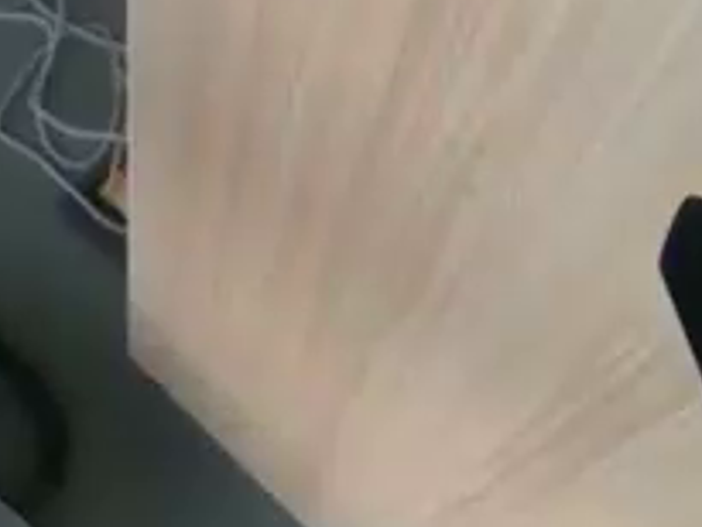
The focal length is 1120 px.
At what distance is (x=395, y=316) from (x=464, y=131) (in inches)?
8.46

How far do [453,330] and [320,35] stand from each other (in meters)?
0.211

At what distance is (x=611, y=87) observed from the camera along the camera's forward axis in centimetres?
44.1

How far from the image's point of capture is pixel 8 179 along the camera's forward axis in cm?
116.9

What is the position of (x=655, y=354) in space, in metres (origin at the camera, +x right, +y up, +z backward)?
(0.139, -0.043, -0.552)

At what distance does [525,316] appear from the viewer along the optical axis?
2.006ft

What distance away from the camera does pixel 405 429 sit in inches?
32.93

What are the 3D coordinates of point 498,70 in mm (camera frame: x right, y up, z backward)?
(59, 78, -477)

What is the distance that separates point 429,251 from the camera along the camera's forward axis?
2.061ft

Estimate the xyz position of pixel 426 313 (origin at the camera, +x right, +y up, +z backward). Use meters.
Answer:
(0.044, -0.031, -0.687)

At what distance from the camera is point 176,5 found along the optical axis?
622mm

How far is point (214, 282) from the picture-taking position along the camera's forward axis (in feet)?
2.962

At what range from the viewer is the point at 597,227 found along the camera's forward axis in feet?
1.676

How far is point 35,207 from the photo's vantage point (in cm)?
116.1

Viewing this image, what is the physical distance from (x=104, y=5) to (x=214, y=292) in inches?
18.83
